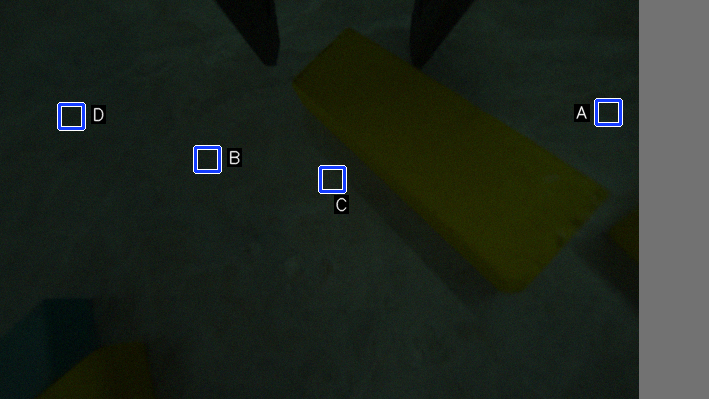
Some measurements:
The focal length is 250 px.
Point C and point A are 8.4 centimetres apart.
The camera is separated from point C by 8.9 centimetres.
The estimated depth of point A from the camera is 6.3 centimetres.
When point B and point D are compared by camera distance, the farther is point D.
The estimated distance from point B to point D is 11.7 centimetres.
